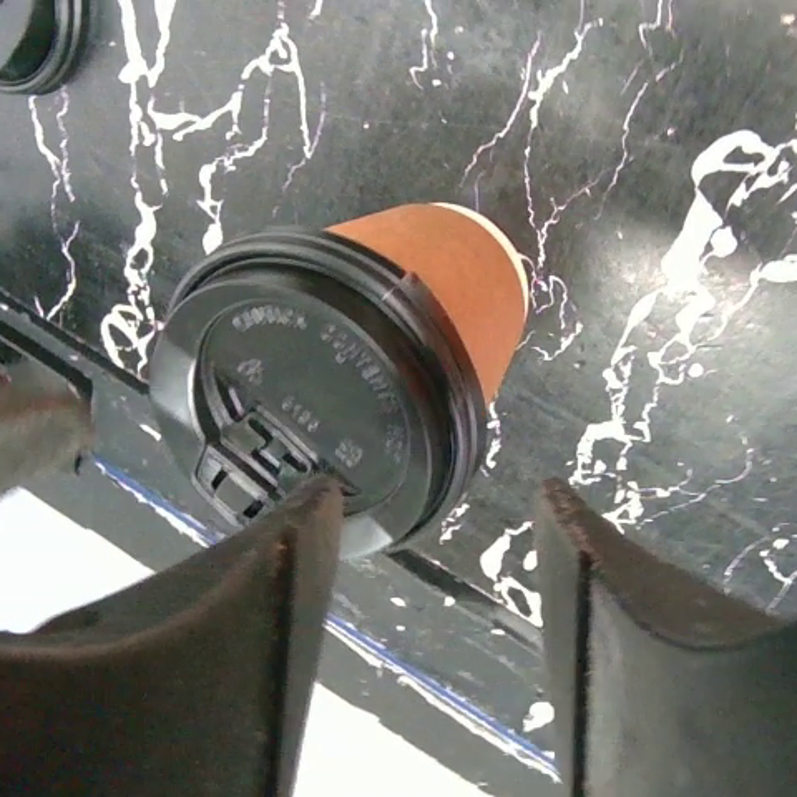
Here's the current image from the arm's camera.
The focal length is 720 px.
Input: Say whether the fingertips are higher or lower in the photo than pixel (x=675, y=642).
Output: higher
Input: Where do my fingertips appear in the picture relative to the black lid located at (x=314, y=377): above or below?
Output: below
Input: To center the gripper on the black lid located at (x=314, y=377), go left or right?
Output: left
